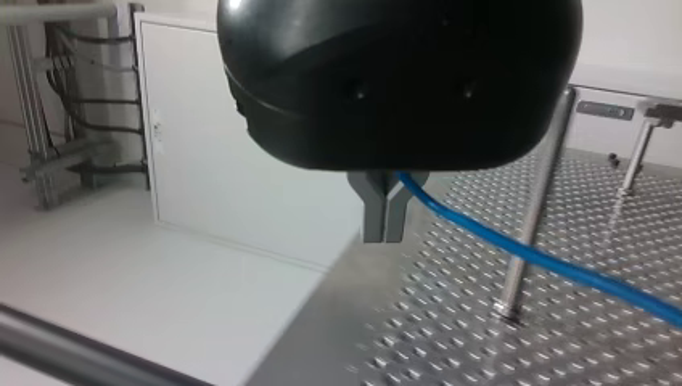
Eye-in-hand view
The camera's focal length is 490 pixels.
the spot at (229, 298) camera range (m) = 1.43
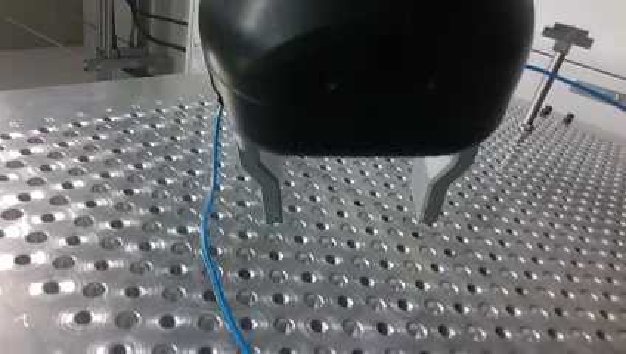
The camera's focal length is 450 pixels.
the spot at (179, 21) camera range (m) = 1.93
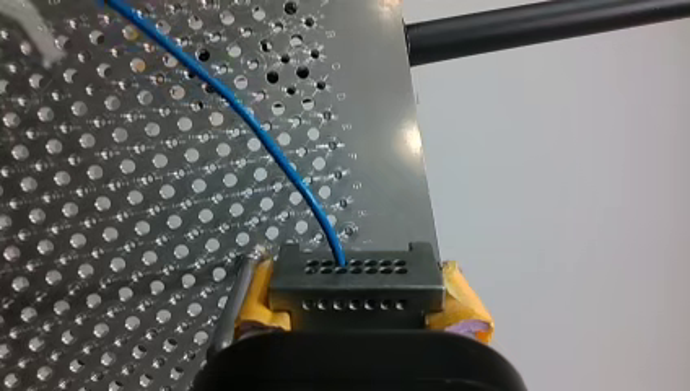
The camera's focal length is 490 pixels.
the spot at (466, 64) camera range (m) = 0.37
